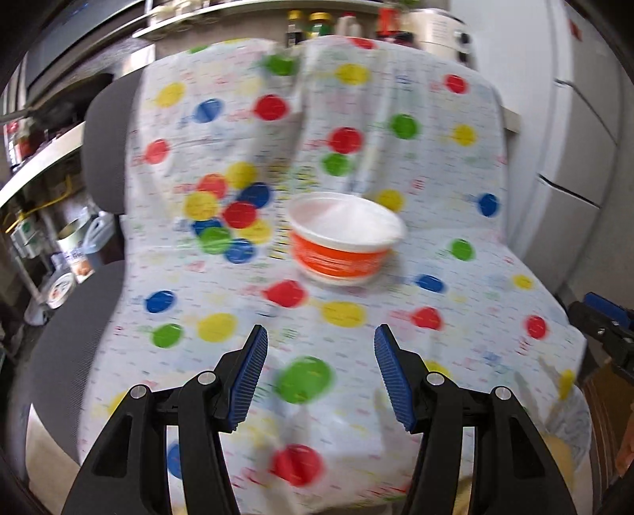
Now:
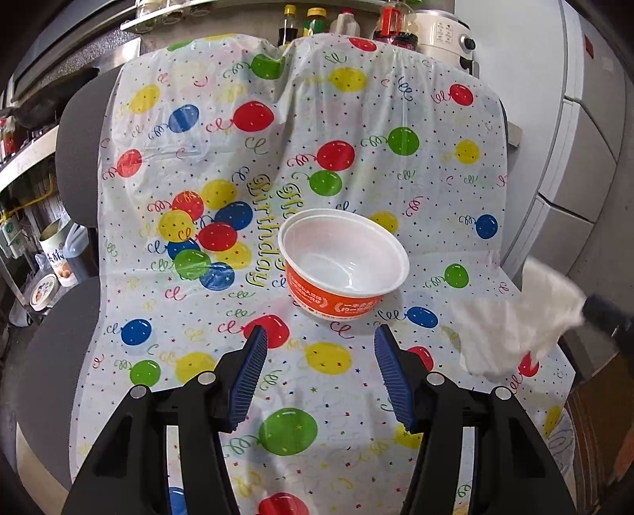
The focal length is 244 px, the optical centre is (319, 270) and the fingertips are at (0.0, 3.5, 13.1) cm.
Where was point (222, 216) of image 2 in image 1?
[243, 196]
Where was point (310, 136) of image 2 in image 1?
[320, 124]
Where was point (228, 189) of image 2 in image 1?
[250, 171]
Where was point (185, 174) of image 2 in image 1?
[210, 159]
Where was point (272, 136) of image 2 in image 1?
[288, 124]
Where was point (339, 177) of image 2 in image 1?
[349, 159]
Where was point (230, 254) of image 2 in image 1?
[250, 230]
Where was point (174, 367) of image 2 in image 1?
[196, 328]
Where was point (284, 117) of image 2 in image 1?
[297, 107]
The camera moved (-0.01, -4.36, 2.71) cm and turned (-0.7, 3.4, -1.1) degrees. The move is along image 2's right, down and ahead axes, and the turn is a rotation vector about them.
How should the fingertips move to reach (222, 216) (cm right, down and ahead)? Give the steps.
In image 1: (243, 196)
Lens distortion: too large to triangulate
Depth by eye ≈ 29.3 cm
Right of the camera ≈ -12.6 cm
Down from the camera ≈ -6.9 cm
From the fingertips = (right, down, depth) - fingertips = (-12.6, -6.9, 29.3) - (0.0, 3.5, 13.1) = (-12.6, -10.4, 16.2) cm
If I closed now, would that point be between the fingertips? no
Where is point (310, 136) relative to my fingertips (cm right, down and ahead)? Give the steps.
In image 1: (320, 124)
Lens distortion: too large to triangulate
Depth by eye ≈ 27.4 cm
Right of the camera ≈ -1.2 cm
Down from the camera ≈ -16.8 cm
From the fingertips = (right, down, depth) - fingertips = (-1.2, -16.8, 27.4) - (0.0, 3.5, 13.1) = (-1.2, -20.3, 14.3) cm
If I closed now, would that point be between the fingertips? no
